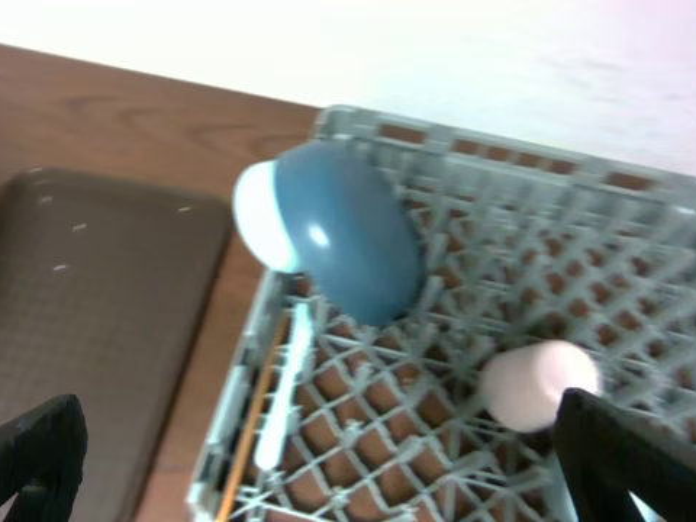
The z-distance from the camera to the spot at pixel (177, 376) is 48.5 centimetres.
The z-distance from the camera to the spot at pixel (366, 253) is 41.4 centimetres.
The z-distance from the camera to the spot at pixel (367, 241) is 41.9 centimetres.
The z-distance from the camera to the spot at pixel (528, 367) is 41.1 centimetres.
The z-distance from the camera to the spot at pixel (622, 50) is 57.8 centimetres.
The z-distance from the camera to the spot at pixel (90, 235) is 56.3 centimetres.
